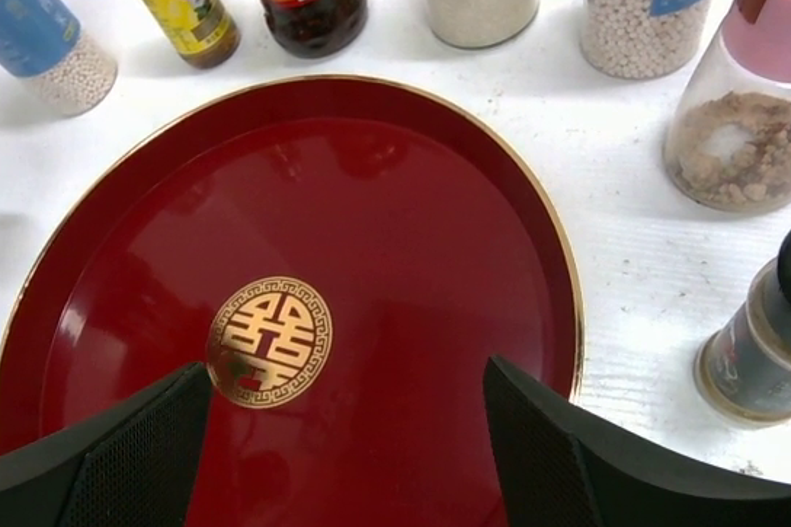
side-to-side offset of the tray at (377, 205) from fingertips
Answer in a sentence.
=> To line the gripper up with the tray, it needs to move 0.5 in right.
If the gripper moves 3.7 in in the direction it points, is it still short of the tray, or not?
=> yes
